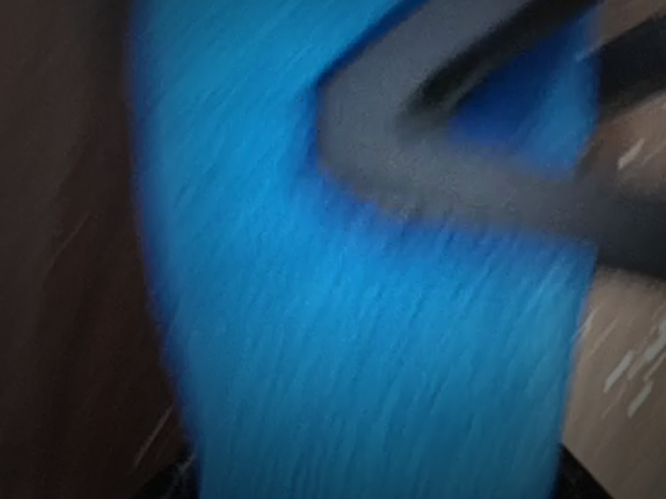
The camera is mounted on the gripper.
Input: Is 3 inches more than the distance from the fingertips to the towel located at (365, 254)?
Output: yes
